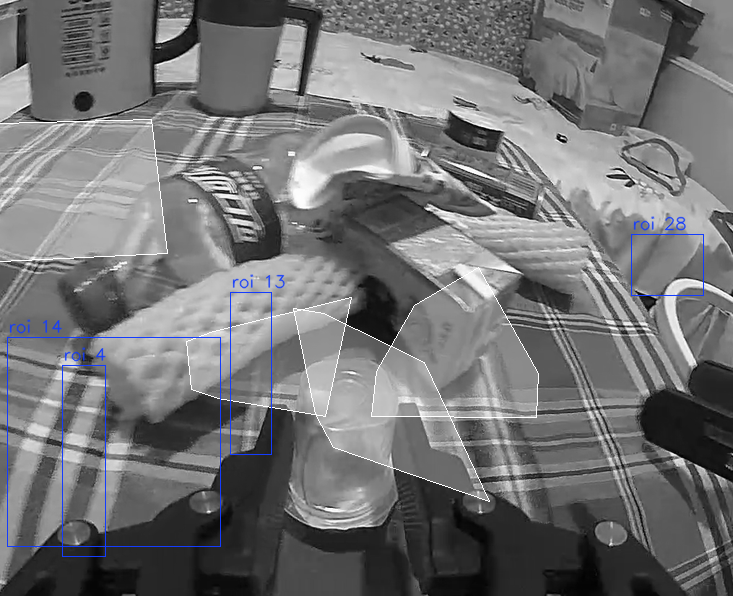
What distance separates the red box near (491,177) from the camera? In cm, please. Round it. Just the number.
27
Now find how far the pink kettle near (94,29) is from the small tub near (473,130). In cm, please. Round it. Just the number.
34
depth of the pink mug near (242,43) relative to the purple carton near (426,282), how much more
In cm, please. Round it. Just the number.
18
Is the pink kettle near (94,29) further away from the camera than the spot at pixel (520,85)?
No.
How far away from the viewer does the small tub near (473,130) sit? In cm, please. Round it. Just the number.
32
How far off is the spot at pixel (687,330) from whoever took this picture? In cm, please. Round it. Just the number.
36
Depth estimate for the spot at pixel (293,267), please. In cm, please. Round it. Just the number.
17
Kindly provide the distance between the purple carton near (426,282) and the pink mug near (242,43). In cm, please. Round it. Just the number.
32
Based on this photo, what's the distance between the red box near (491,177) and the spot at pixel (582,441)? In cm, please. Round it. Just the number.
17
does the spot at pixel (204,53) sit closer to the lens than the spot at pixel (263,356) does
No.
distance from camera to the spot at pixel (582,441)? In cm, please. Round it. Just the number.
18
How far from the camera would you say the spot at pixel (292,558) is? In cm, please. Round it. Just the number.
12
